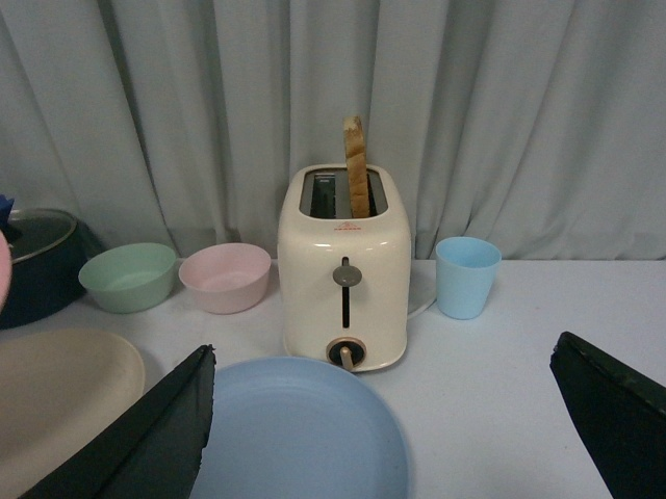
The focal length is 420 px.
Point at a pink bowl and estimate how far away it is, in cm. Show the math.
Position in the image: (225, 276)
Edges: (180, 278), (267, 278)
Size in the image = 267 - 180 = 87 px
True size ≈ 11.4 cm
Depth = focal length × true size / size in the image = 420 × 11.4 / 87 = 55.0 cm
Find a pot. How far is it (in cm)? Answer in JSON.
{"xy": [43, 236], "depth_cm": 51.8}
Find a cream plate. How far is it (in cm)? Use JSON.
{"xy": [68, 379], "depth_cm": 42.6}
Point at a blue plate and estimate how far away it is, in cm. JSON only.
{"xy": [302, 430], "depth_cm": 37.0}
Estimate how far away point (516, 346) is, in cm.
47.1
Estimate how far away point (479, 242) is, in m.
0.517
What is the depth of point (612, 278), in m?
0.587
